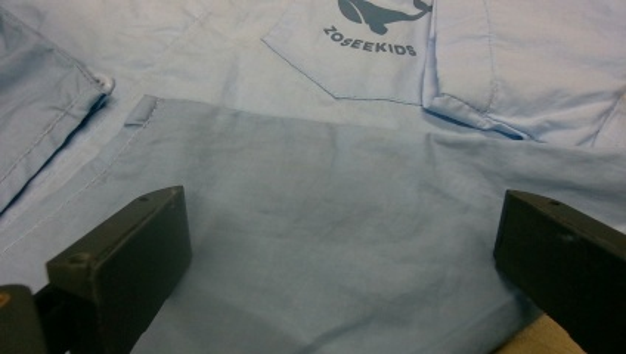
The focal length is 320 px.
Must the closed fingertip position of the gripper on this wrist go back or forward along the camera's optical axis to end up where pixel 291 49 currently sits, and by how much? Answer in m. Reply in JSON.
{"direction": "forward", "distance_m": 0.024}

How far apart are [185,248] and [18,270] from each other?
4.5 centimetres

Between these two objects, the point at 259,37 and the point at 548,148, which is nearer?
the point at 548,148

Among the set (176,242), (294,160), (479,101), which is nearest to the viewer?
(176,242)

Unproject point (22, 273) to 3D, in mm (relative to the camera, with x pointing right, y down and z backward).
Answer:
(-75, 25, -83)

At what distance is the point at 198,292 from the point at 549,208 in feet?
0.28

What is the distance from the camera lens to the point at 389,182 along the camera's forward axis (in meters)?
0.09

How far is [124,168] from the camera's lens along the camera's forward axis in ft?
0.32

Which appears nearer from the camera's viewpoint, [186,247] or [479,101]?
[186,247]

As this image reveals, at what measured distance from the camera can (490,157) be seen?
9.8 centimetres

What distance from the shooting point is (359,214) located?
89 mm

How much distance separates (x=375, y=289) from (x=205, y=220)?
49mm

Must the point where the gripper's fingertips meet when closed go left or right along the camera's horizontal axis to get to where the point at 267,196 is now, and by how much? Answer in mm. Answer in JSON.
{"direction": "left", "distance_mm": 21}

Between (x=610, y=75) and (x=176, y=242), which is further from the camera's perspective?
(x=610, y=75)

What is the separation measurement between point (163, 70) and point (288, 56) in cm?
5.2

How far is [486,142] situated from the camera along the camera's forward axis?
3.93 inches

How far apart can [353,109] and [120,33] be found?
11.0cm

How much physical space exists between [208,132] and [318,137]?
3.6cm

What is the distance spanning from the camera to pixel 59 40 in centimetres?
13.9

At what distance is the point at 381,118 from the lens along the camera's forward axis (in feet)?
0.39

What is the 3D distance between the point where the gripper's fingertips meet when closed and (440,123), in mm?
47

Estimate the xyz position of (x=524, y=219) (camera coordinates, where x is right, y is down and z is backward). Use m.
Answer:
(0.049, 0.010, -0.074)

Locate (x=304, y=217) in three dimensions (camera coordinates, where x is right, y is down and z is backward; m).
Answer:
(-0.002, 0.011, -0.088)

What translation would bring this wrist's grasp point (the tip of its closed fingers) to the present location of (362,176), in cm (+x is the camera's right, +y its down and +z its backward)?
(0.6, -0.7, 1.9)

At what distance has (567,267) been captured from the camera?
0.06 metres

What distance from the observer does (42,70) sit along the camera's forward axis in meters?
0.13

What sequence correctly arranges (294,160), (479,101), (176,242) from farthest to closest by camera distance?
(479,101) > (294,160) > (176,242)
